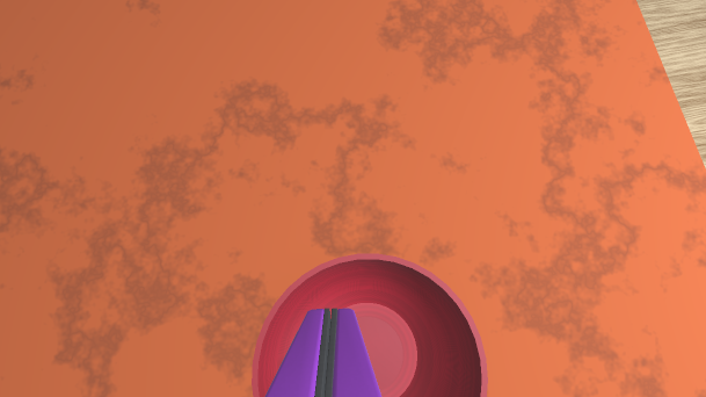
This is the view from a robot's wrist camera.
1. What horizontal-and-vertical displacement aligns the gripper with the bowl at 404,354?
A: right: 39 mm / up: 82 mm
B: right: 39 mm / down: 82 mm
C: left: 39 mm / down: 82 mm
D: left: 39 mm / up: 82 mm
B
2. With 200 mm more along my pointing direction, would I still be short of the surface at 139,173?
A: No
B: Yes
A
3. Up-down offset from the TCP line to the surface at 121,66, per the wrist camera?
A: up: 75 mm
B: down: 75 mm
A
4. Up or down in my own frame, to aim at the surface at 35,123?
A: up
B: down
A
5. How much lateral travel brings the tool tip in line with the surface at 35,123?
A: left: 224 mm
B: right: 224 mm
A
